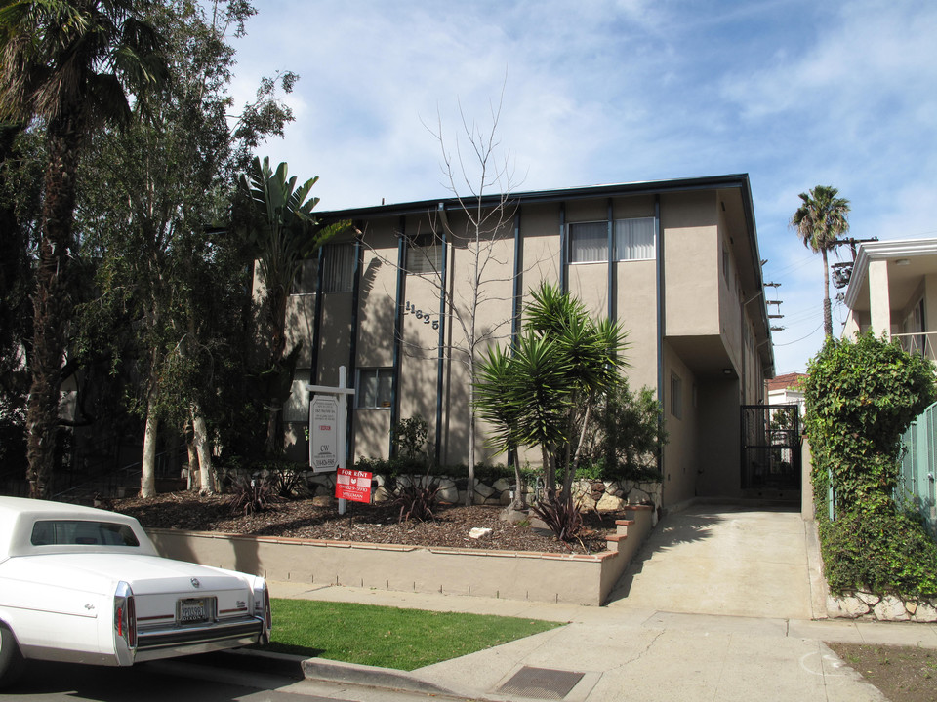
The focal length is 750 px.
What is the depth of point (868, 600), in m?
8.758
